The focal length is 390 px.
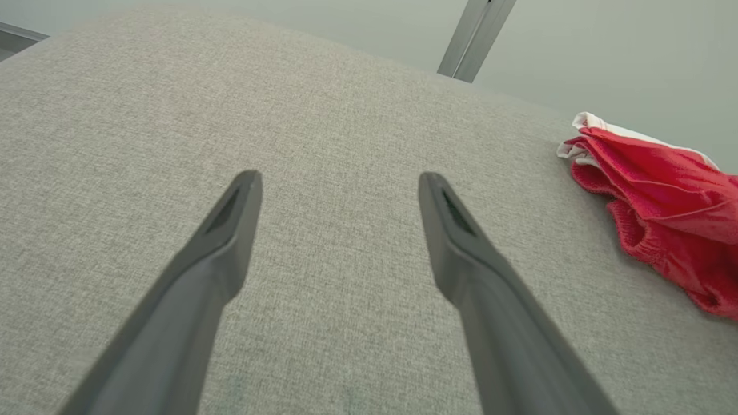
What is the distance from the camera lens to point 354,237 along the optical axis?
0.224 meters

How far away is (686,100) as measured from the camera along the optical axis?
0.739m

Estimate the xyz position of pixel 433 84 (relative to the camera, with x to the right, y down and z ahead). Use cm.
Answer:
(6.8, -13.0, 40.8)

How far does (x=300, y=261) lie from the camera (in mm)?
205

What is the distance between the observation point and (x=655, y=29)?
2.168ft

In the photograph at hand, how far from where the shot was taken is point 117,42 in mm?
306

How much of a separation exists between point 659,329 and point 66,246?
0.325m

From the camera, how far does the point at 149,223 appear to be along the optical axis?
0.193 m

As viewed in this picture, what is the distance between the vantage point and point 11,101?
22.7cm

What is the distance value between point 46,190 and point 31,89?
11.2 cm

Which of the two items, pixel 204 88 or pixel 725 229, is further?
pixel 204 88

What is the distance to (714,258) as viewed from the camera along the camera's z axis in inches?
9.98

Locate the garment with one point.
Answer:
(680, 208)

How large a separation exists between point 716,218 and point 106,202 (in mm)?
340

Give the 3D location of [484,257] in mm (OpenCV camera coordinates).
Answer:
(22, 9, 81)

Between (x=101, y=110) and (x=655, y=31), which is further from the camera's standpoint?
(x=655, y=31)

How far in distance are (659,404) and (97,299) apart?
276mm

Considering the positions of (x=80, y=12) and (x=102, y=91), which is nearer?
(x=102, y=91)
